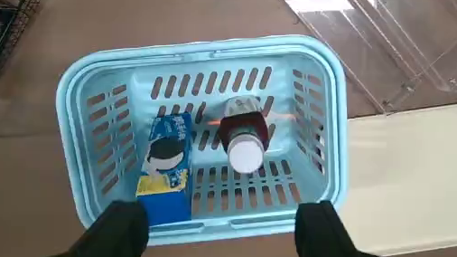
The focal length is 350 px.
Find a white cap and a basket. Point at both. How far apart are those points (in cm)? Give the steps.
White cap: pixel (245, 149), depth ≈ 37.6 cm
Basket: pixel (112, 93), depth ≈ 48.5 cm
Gap across the image ≈ 19.5 cm
Depth gap = 48.5 − 37.6 = 10.9 cm
Total distance = √(gap across the image² + depth gap²) = √(19.5² + 10.9²) = 22.3 cm
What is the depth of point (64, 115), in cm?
38.3
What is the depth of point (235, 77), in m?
0.562
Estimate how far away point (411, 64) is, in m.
0.572
